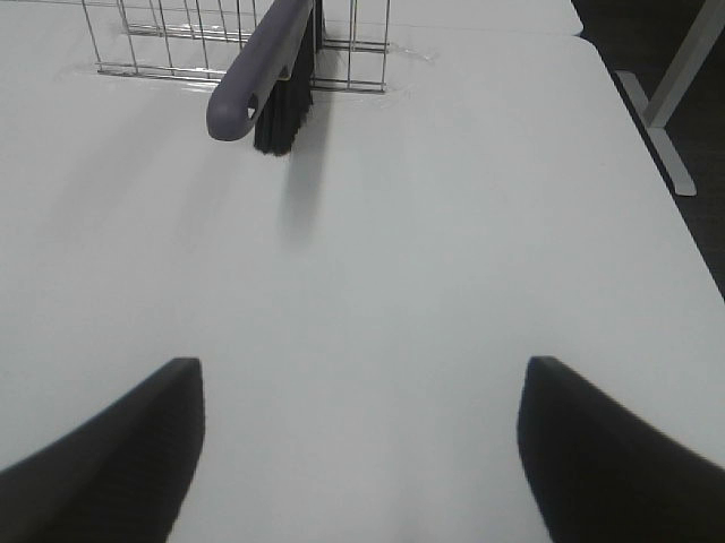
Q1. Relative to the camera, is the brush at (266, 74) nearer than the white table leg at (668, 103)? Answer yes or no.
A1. Yes.

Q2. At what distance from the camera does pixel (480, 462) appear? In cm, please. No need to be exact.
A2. 35 cm or so.

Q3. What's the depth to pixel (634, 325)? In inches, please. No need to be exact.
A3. Pixel (634, 325) sits about 17 in away.

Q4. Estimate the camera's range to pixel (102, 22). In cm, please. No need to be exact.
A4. Depth: 65 cm.

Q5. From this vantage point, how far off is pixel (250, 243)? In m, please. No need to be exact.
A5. About 0.45 m.

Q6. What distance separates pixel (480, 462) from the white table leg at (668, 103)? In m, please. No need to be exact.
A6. roughly 1.68 m

